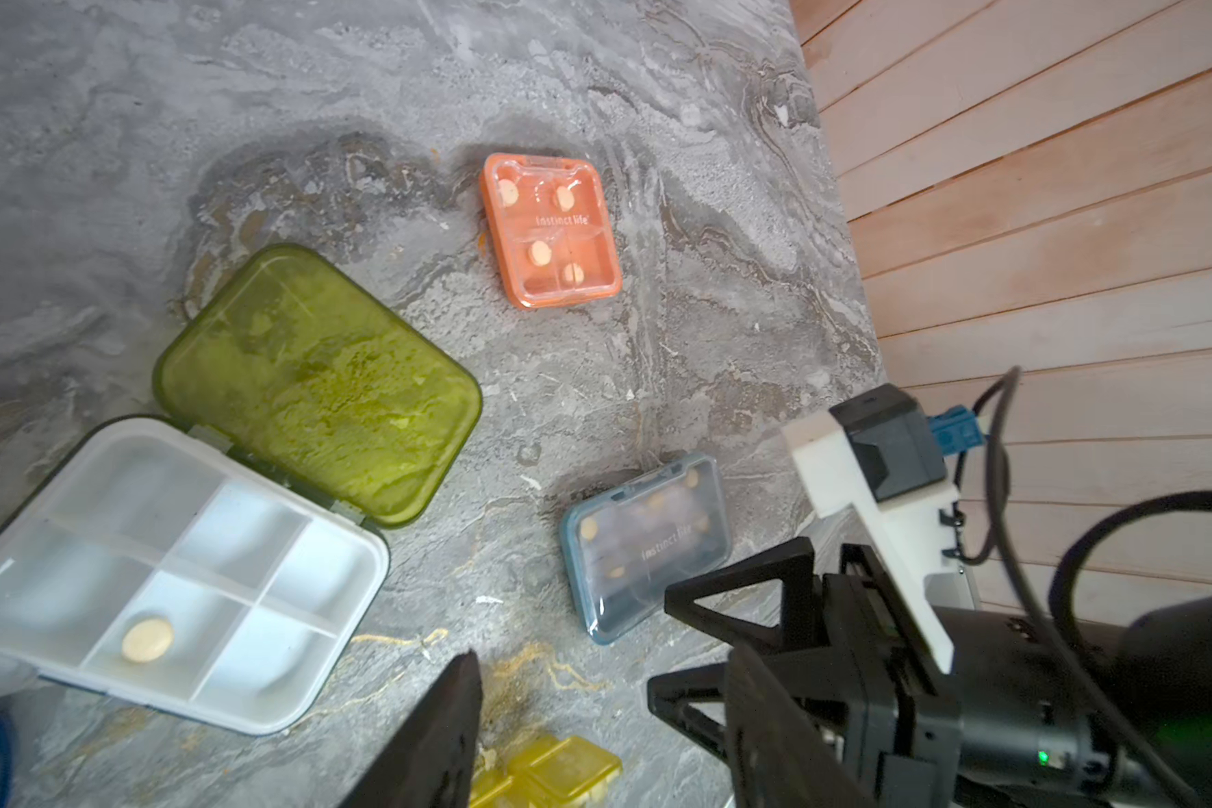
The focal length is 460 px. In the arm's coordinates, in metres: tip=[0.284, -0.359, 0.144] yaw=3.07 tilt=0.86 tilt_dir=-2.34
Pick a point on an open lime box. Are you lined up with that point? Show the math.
Open lime box: at (313, 385)
Where the gripper would land if lowered straight down: (422, 571)
Error right in the image ~ -0.045 m
Error up in the image ~ 0.070 m
Image right, in the arm's axes = (cos(yaw), sin(yaw)) = (cos(3.07), sin(3.07)) = (-0.997, 0.072)
Image up, in the arm's axes = (-sin(yaw), cos(yaw)) = (-0.072, -0.997)
Move = error right * image right + error up * image up = -0.045 * (-0.997, 0.072) + 0.070 * (-0.072, -0.997) = (0.040, -0.073) m
Goal = tip + move = (0.284, -0.359) + (0.040, -0.073) = (0.324, -0.432) m
Distance to move = sqrt(0.040**2 + (-0.073)**2) = 0.083 m
Lined up (within 0.02 m)? 0.083 >= 0.02, so no
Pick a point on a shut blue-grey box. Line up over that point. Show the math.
Shut blue-grey box: at (642, 546)
Where the gripper would land if lowered straight down: (422, 571)
Error right in the image ~ 0.114 m
Error up in the image ~ 0.001 m
Image right, in the arm's axes = (cos(yaw), sin(yaw)) = (cos(3.07), sin(3.07)) = (-0.997, 0.072)
Image up, in the arm's axes = (-sin(yaw), cos(yaw)) = (-0.072, -0.997)
Move = error right * image right + error up * image up = 0.114 * (-0.997, 0.072) + 0.001 * (-0.072, -0.997) = (-0.114, 0.007) m
Goal = tip + move = (0.284, -0.359) + (-0.114, 0.007) = (0.170, -0.352) m
Distance to move = sqrt((-0.114)**2 + 0.007**2) = 0.114 m
Already lined up (within 0.02 m)? 0.114 >= 0.02, so no
